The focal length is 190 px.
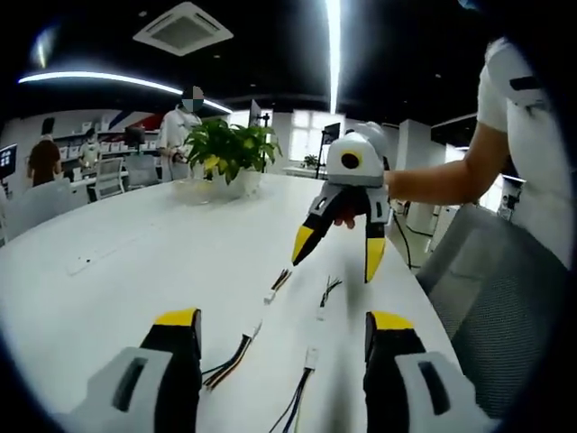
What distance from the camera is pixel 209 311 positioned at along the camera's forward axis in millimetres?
191

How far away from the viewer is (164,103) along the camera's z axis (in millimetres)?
3862

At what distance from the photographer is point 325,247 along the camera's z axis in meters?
0.388

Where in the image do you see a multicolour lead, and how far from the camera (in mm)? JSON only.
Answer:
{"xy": [230, 359], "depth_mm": 137}

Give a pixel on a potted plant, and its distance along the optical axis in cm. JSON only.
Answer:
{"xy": [225, 153], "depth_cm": 60.0}

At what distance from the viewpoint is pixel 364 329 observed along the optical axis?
183 mm

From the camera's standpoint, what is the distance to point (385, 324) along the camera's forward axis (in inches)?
3.44

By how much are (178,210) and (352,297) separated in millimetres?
535

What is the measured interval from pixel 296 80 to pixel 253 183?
3.948 metres

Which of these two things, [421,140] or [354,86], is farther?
[421,140]

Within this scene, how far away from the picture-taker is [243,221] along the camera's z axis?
491 mm

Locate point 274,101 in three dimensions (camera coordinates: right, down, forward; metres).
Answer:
(-0.326, -3.493, 4.580)

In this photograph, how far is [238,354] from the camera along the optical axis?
0.141 metres

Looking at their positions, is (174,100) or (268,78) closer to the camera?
(268,78)

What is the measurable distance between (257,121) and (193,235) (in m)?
2.104

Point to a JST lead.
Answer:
[302,392]

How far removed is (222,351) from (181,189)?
63.7 centimetres

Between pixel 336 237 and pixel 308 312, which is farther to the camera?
pixel 336 237

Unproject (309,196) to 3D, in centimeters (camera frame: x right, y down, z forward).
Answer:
(11.4, -13.8, 90.6)

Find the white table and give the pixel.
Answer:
[117,262]

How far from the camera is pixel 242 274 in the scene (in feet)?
0.892
